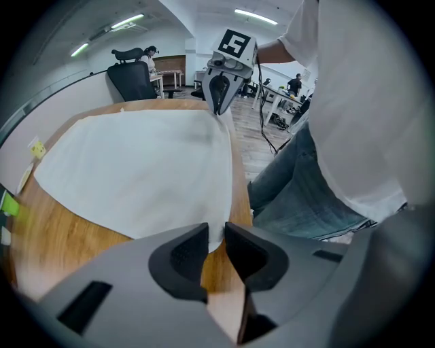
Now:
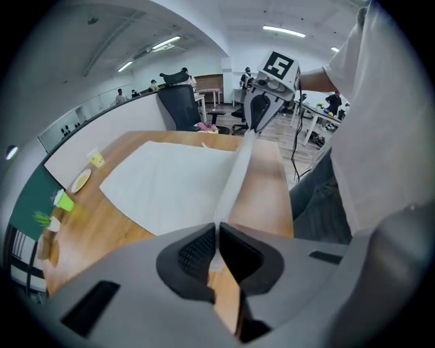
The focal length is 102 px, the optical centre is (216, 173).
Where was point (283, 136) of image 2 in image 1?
[245, 117]
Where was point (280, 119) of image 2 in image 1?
[242, 101]
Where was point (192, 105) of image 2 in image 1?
[146, 83]
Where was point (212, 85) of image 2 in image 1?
[173, 67]
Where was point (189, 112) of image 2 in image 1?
[143, 91]
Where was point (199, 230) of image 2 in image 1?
on the gripper
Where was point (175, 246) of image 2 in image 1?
on the gripper
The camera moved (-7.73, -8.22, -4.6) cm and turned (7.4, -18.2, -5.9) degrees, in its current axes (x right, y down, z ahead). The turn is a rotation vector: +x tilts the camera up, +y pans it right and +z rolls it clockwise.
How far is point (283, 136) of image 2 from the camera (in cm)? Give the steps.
In image 1: (245, 117)
Lens distortion: too large to triangulate
Estimated depth ≈ 200.8 cm
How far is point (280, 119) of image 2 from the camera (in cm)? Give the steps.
In image 1: (242, 101)
Lens distortion: too large to triangulate
Estimated depth ≈ 286.6 cm
